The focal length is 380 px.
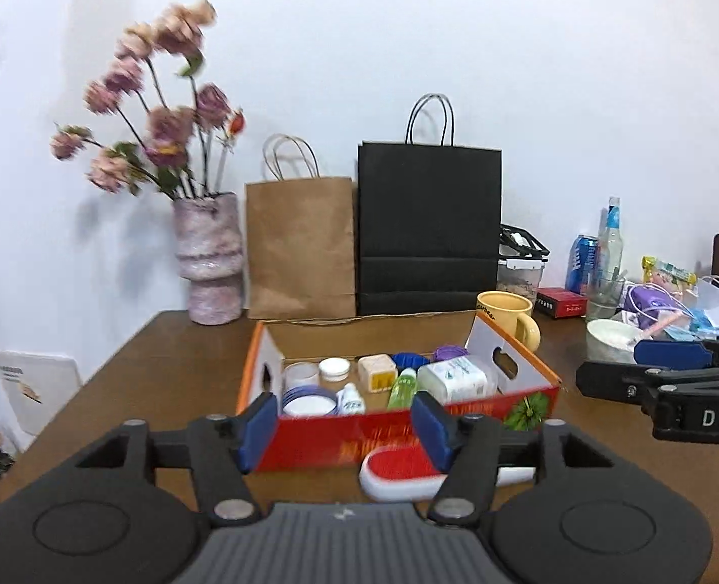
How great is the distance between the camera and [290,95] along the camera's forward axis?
0.647m

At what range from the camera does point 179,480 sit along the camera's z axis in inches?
11.83

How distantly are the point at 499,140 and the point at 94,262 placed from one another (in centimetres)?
93.7

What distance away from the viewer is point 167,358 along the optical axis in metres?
0.535

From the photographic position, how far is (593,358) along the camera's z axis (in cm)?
47.3

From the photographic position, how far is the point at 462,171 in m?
0.606

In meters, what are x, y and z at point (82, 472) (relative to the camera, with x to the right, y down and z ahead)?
(-0.058, 0.037, 0.056)

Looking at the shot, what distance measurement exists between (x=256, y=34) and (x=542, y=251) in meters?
0.708

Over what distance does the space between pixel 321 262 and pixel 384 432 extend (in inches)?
15.96

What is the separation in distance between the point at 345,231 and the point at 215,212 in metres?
0.230

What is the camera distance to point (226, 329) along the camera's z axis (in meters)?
0.653

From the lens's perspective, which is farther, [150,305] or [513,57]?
[150,305]

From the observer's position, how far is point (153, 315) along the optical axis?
2.534ft

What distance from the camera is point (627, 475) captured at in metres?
0.057

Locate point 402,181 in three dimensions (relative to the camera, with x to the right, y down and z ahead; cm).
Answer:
(7.3, -18.6, 61.2)

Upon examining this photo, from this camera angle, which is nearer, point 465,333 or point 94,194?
point 465,333

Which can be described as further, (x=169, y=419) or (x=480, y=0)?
(x=480, y=0)

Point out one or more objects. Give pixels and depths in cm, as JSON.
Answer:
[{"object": "green tube", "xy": [402, 388], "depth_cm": 42.3}, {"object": "blue-rimmed round tin", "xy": [309, 402], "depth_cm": 43.7}, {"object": "cream square block", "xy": [377, 372], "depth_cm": 45.6}, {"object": "brown wooden table", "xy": [156, 354], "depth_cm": 54.9}, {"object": "small white dropper bottle", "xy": [350, 399], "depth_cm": 40.3}, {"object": "white round lidded jar", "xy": [334, 369], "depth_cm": 48.9}]
